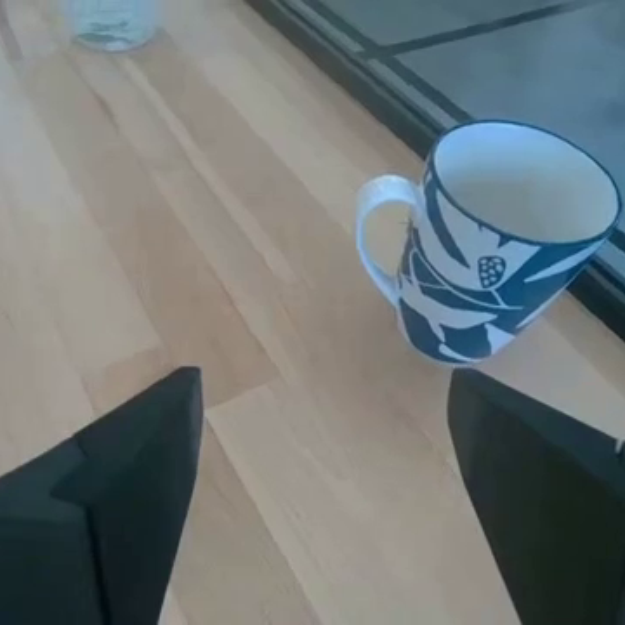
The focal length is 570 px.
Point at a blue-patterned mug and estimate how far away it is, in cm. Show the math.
Location: (513, 200)
Edge pixels: (386, 297), (596, 161)
Size in the image = √((596 - 386)² + (297 - 161)²) = 250 px
Physical size ≈ 12.0 cm
Depth = focal length · physical size / size in the image = 570 · 12.0 / 250 = 27.4 cm
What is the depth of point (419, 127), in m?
0.44
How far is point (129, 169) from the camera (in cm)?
39.9
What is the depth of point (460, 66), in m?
2.46
